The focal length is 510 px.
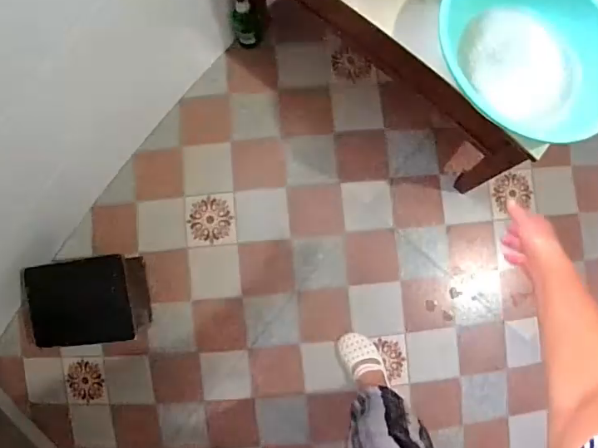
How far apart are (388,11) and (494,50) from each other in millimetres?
214

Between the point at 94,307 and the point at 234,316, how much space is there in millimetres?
391

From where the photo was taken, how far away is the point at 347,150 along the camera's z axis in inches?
56.28

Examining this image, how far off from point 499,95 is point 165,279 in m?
0.968

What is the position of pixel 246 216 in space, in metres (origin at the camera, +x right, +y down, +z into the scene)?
(-0.145, -0.021, 1.397)

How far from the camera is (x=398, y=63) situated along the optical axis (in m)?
1.421

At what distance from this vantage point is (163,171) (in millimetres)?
1433

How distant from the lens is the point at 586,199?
1402 millimetres

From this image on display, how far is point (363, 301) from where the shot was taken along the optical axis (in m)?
1.345

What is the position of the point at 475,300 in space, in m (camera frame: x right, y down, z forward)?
(0.495, 0.214, 1.367)

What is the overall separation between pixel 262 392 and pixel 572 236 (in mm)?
1006

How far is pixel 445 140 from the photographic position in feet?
4.723

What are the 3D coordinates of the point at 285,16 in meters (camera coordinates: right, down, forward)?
(-0.048, -0.628, 1.459)

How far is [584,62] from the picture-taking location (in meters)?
0.830

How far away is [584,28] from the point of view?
81.4 centimetres

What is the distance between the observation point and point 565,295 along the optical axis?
47.4 cm
